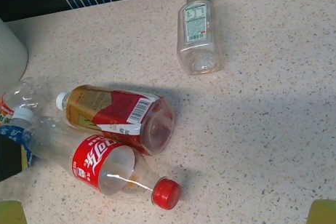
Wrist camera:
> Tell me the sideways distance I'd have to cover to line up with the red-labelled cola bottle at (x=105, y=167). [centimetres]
left by 6 cm
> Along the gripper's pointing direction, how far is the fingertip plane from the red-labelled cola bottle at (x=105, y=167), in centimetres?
approx. 18 cm
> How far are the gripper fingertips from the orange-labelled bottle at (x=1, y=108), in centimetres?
approx. 45 cm
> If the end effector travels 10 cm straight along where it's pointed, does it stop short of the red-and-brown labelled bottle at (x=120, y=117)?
yes
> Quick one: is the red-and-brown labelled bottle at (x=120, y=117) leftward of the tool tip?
yes
